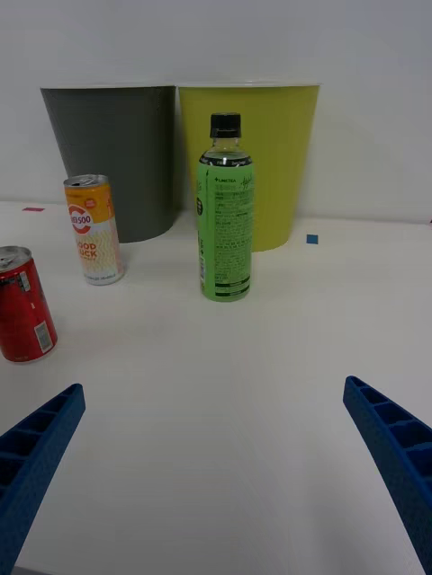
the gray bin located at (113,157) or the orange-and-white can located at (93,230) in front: orange-and-white can
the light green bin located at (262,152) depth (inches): 18.1
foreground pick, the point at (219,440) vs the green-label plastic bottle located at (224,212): point at (219,440)
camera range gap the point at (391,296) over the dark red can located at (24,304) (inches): 4.9
